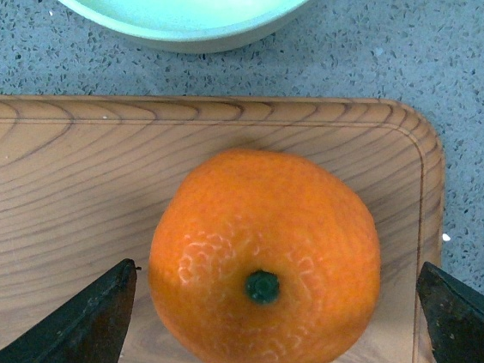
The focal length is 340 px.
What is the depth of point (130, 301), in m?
0.098
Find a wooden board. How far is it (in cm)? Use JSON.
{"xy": [75, 176], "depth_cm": 15.2}
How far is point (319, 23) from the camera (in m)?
0.158
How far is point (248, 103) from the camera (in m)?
0.152
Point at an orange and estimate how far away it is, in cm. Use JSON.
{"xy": [263, 262], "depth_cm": 8.4}
